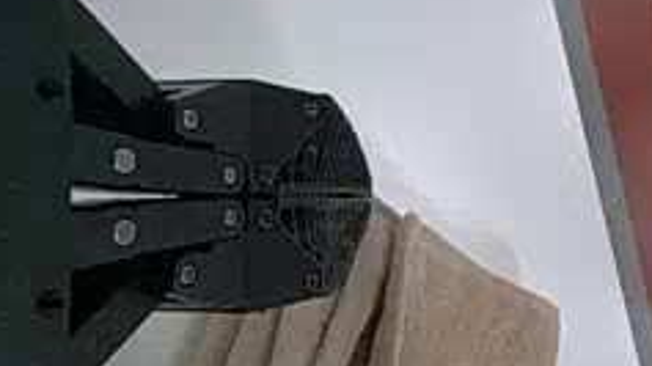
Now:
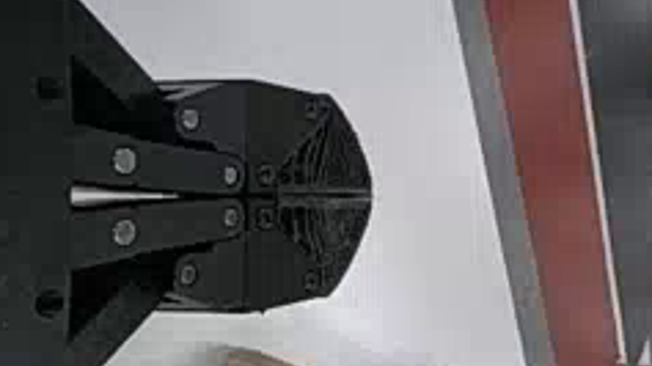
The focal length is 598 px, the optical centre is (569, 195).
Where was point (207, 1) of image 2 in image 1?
out of view
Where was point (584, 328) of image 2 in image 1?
out of view
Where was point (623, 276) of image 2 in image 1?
out of view
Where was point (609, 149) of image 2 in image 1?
out of view
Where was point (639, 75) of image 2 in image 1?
out of view
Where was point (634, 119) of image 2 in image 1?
out of view
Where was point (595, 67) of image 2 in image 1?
out of view
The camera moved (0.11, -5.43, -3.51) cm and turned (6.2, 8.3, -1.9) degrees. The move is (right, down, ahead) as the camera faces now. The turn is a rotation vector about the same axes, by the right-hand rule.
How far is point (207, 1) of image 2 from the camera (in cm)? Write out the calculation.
Same point in image 1: out of view, so can't triangulate
Depth ≈ 27.4 cm
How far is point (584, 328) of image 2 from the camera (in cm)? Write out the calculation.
Same point in image 1: out of view, so can't triangulate
Depth ≈ 310.5 cm
